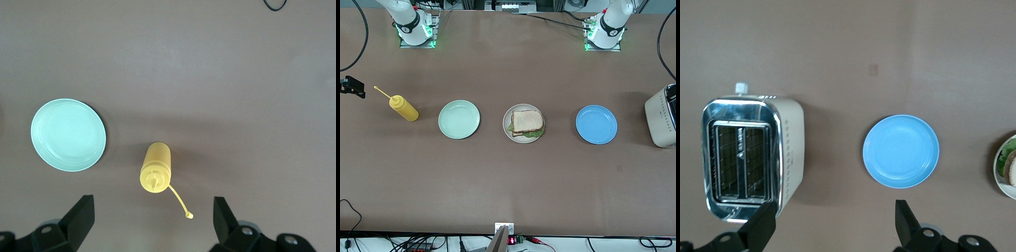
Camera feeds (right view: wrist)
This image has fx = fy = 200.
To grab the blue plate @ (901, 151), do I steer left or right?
right
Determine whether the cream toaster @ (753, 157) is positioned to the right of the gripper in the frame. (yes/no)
no
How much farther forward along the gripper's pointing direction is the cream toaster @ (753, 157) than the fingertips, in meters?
0.237 meters
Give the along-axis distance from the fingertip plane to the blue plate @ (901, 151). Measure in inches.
15.0 inches
